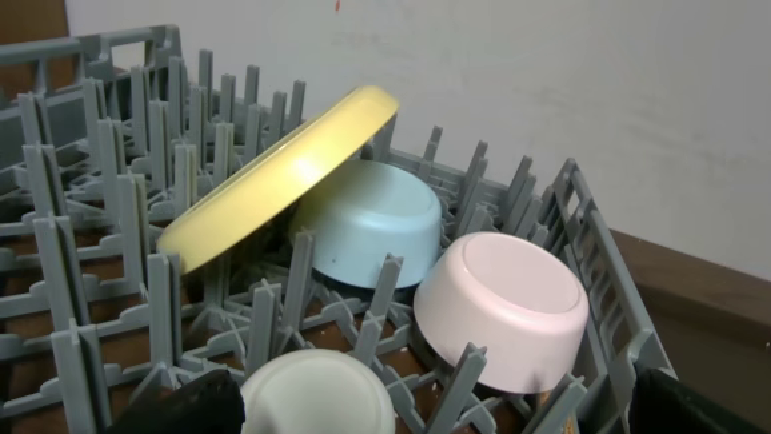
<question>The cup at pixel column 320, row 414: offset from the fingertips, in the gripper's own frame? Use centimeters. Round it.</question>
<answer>left by 4 centimeters; down by 5 centimeters; forward by 4 centimeters</answer>
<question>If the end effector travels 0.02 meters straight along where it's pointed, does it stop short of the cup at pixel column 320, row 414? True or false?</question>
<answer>true</answer>
